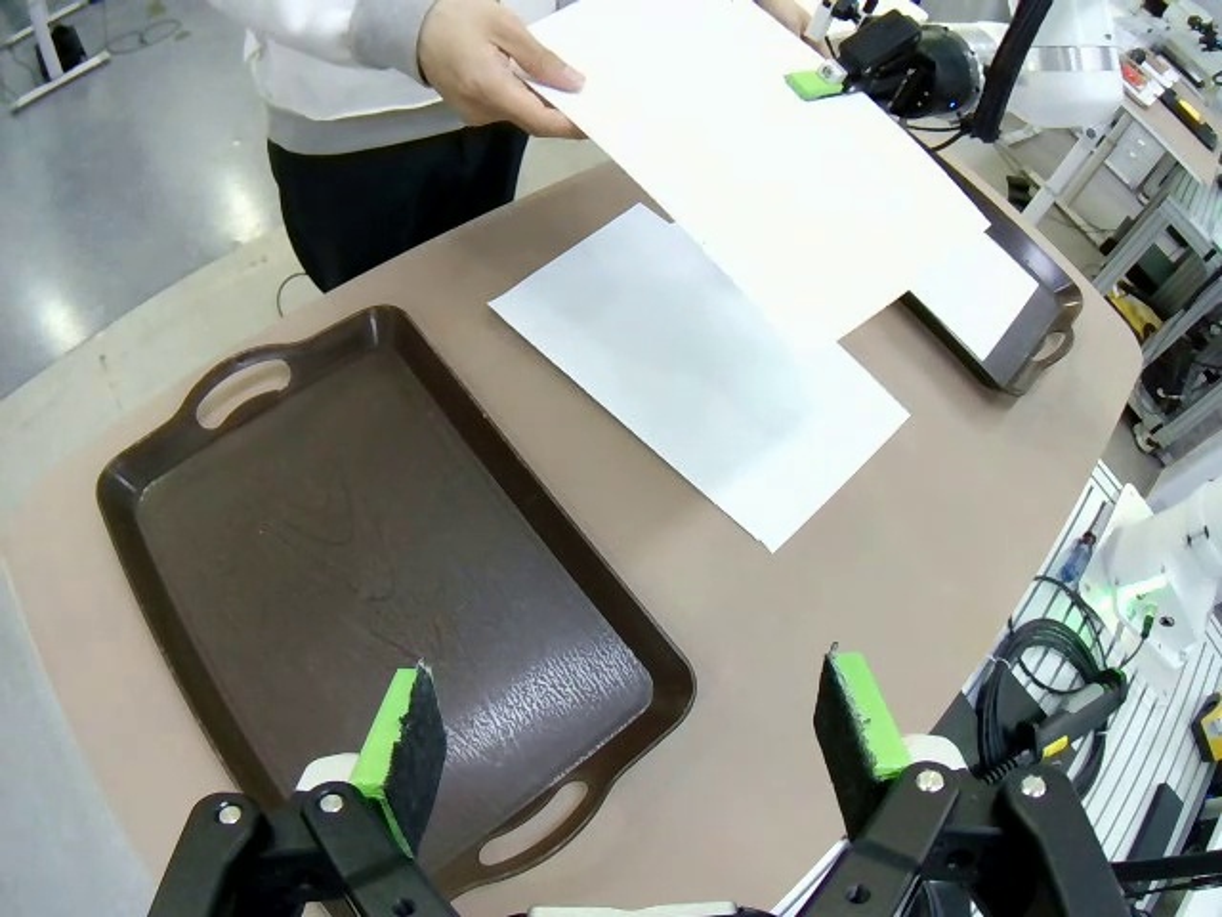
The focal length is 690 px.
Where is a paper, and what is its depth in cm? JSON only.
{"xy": [634, 314], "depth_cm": 59.8}
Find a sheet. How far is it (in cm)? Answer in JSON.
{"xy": [974, 287], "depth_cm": 70.6}
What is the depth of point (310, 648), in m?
0.42
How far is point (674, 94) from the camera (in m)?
0.41
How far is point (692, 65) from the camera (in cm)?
41.3
